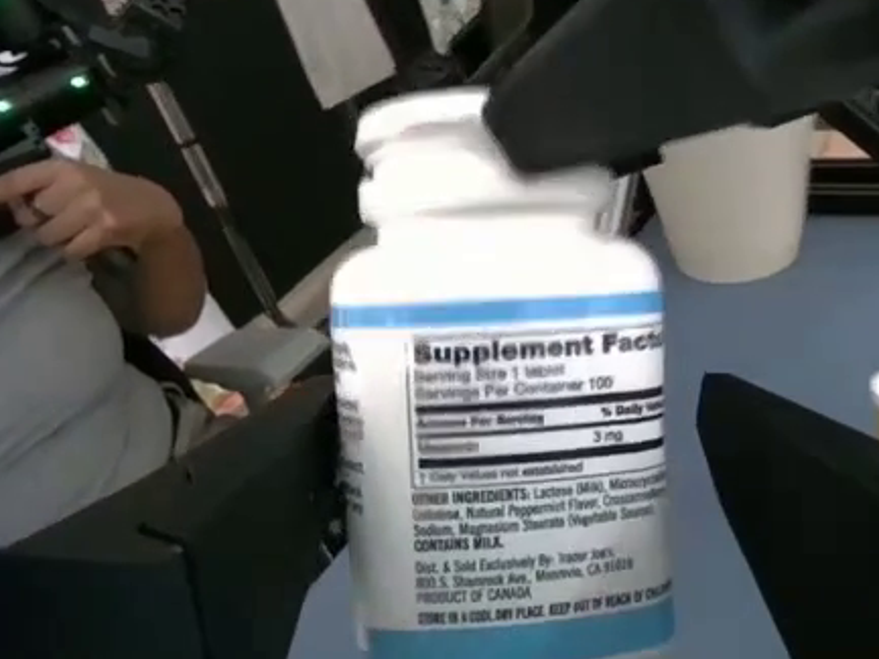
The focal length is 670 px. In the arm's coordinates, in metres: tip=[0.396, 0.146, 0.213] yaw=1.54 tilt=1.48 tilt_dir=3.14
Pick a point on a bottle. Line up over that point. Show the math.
Bottle: at (500, 305)
Spot straight below the gripper: (541, 416)
Gap right in the picture ≈ -0.001 m
Gap up in the picture ≈ -0.011 m, after correcting for the viewing angle (in raw pixels, the point is above the landing spot)
Picture right, in the arm's axes = (cos(yaw), sin(yaw)) = (cos(1.54), sin(1.54)) = (0.031, 1.000)
Picture up, in the arm's axes = (-sin(yaw), cos(yaw)) = (-1.000, 0.031)
Move = gap right × picture right + gap up × picture up = -0.001 × (0.031, 1.000) + (-0.011) × (-1.000, 0.031) = (0.011, -0.001) m
Goal = tip + move = (0.396, 0.146) + (0.011, -0.001) = (0.407, 0.145) m
Distance to move = √(0.011² + (-0.001)²) = 0.011 m
Already lined up (within 0.02 m)? 0.011 < 0.02, so yes
